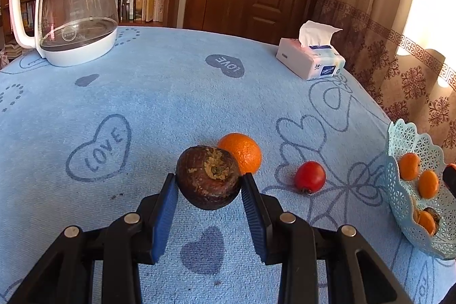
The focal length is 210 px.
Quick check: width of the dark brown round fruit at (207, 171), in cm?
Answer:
3.6
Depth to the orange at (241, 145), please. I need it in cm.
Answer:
16.0
